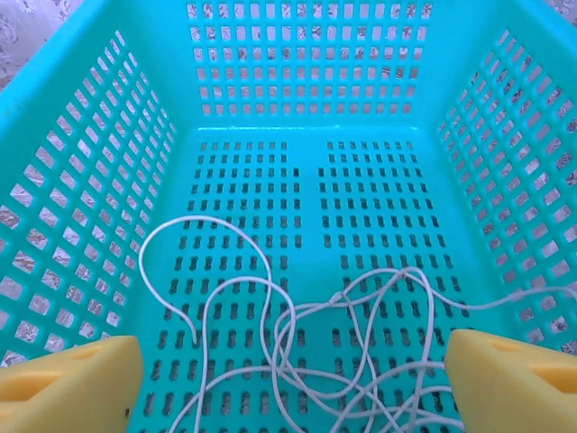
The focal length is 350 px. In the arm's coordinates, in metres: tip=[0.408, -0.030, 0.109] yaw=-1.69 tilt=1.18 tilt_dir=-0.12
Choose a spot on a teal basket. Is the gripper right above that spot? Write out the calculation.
Teal basket: at (371, 134)
Spot straight below the gripper: (293, 427)
Gap right in the image ≈ 0.070 m
Gap up in the image ≈ 0.216 m
Image right, in the arm's axes = (cos(yaw), sin(yaw)) = (cos(-1.69), sin(-1.69)) = (-0.119, -0.993)
Image up, in the arm's axes = (-sin(yaw), cos(yaw)) = (0.993, -0.119)
Move = gap right · image right + gap up · image up = 0.070 · (-0.119, -0.993) + 0.216 · (0.993, -0.119) = (0.206, -0.095) m
Goal = tip + move = (0.408, -0.030) + (0.206, -0.095) = (0.614, -0.125) m
Distance to move = √(0.206² + (-0.095)²) = 0.227 m
Lined up (within 0.02 m)? 0.227 ≥ 0.02, so no
